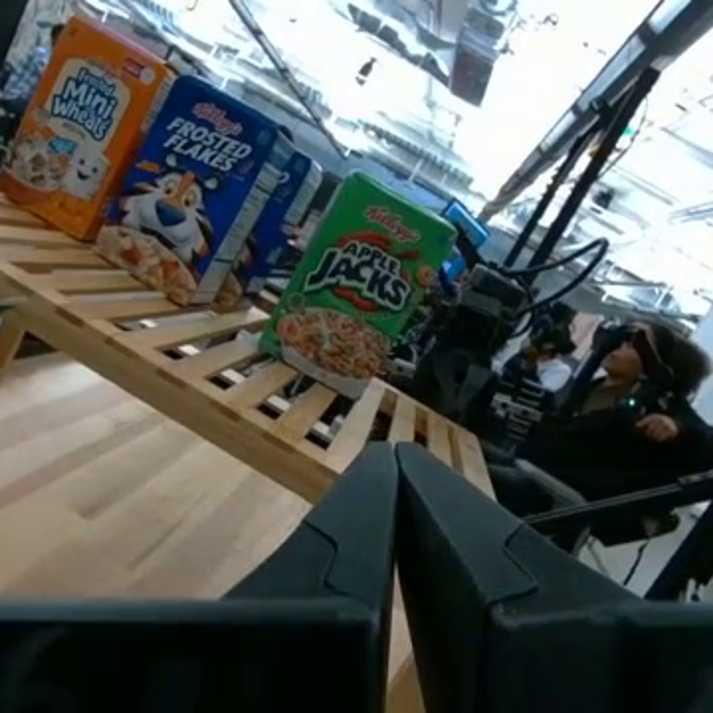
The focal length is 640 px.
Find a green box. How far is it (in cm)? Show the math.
Pixel: (379, 248)
Opposite edges: (304, 257), (409, 316)
Size in pixels = √((409 − 304)² + (316 − 257)²) = 120 px
Actual size ≈ 7.7 cm
Distance from the camera = focal length × actual size / size in pixels = 640 × 7.7 / 120 = 41.1 cm
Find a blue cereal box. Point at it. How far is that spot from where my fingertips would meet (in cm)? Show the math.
Where the fingertips would meet: pixel (400, 474), depth ≈ 11.0 cm
Blue cereal box: pixel (206, 165), depth ≈ 39.4 cm
Ahead = object depth − fingertip depth = 39.4 − 11.0 = 28.4 cm
Right of the fingertips ≈ -9.3 cm
Down from the fingertips ≈ -14.0 cm
Straight-line distance = √(ahead² + right² + down²) = √(28.4² + (-9.3)² + (-14.0)²) = 33.0 cm
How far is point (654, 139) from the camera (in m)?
4.734
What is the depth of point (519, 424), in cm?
64.6
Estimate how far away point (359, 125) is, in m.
4.993
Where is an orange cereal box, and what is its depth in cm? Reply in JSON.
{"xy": [105, 82], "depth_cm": 39.4}
